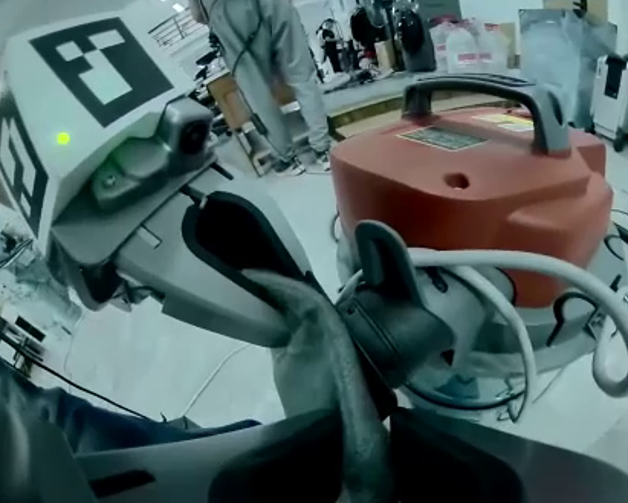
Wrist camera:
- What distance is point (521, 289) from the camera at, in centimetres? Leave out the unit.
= 9.7
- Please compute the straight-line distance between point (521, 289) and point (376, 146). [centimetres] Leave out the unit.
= 14.0
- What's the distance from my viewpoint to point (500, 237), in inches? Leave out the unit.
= 3.5
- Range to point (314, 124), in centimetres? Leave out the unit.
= 134.0
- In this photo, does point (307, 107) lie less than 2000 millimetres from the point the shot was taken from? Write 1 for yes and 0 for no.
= 1
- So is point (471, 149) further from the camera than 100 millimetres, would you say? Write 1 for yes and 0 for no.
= 1
